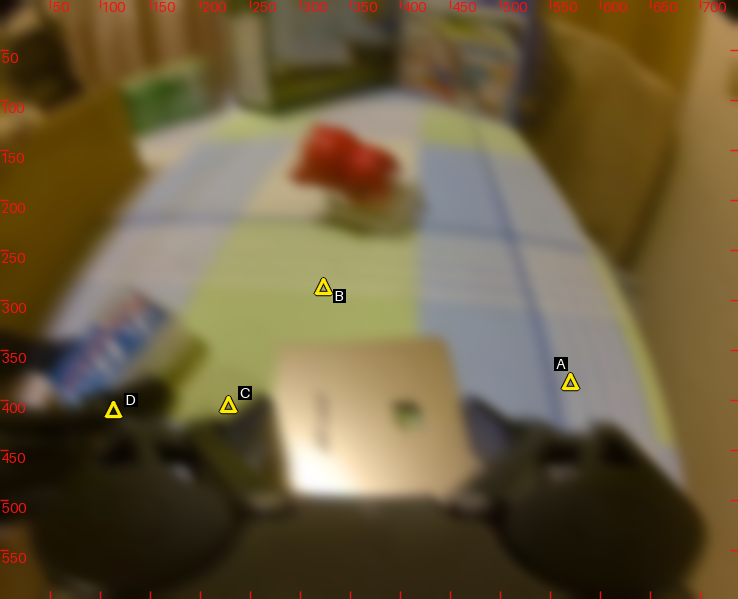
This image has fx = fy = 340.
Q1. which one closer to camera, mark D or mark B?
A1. Mark D, I think.

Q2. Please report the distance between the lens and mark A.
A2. It's 17.2 cm away.

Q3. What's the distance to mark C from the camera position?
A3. It's about 16.2 cm away.

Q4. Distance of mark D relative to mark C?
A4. Around 6.2 cm, point to point.

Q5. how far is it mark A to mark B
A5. Looks like 16.2 cm.

